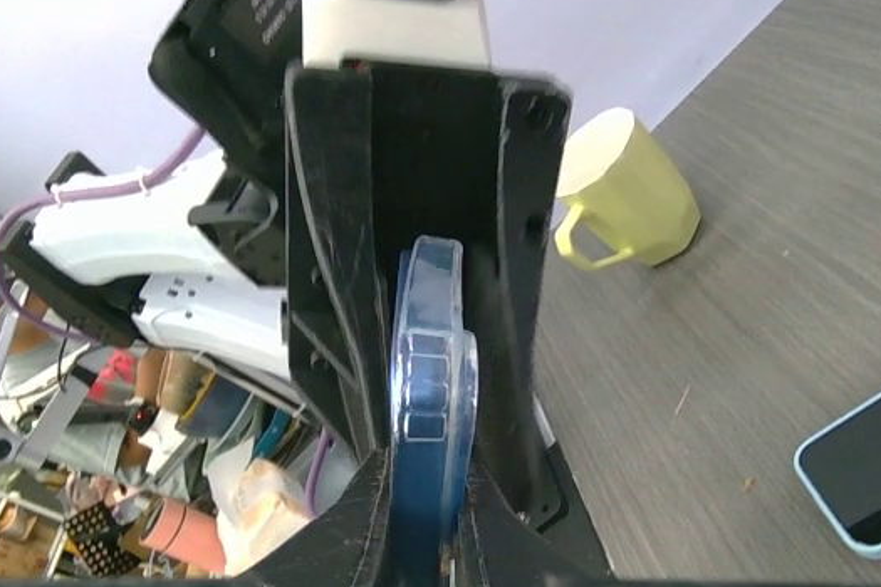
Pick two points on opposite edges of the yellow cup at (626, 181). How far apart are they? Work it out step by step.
True span ≈ 11.3 cm
Endpoints: (626, 109), (626, 259)
Span in the image = 259 - 109 = 150 px
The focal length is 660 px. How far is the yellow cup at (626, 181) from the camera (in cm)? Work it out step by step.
Distance from the camera = focal length × true span / span in the image = 660 × 11.3 / 150 = 49.7 cm
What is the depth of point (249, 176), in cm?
28.7
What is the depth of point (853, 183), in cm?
44.0
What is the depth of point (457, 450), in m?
0.105
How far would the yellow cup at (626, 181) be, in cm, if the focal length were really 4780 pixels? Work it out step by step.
Distance from the camera = focal length × true span / span in the image = 4780 × 11.3 / 150 = 360.1 cm
